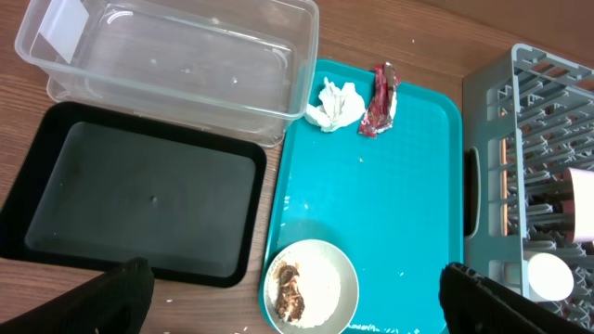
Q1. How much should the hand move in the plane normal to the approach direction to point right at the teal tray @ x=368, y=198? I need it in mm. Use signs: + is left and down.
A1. [-107, 174]

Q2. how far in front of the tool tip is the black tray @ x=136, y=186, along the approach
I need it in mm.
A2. 269

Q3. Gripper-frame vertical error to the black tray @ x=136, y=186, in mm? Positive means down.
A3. 122

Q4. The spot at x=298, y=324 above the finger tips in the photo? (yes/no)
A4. No.

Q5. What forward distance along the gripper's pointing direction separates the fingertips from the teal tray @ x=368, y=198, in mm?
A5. 327

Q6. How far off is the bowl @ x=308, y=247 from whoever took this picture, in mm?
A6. 411

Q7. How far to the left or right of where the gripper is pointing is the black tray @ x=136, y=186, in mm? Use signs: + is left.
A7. 210

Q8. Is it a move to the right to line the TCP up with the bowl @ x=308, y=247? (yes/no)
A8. Yes.

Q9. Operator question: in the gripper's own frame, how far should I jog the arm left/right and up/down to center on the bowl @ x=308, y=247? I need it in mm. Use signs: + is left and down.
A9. [-14, 206]

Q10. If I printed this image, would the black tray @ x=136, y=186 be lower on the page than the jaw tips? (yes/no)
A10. No.

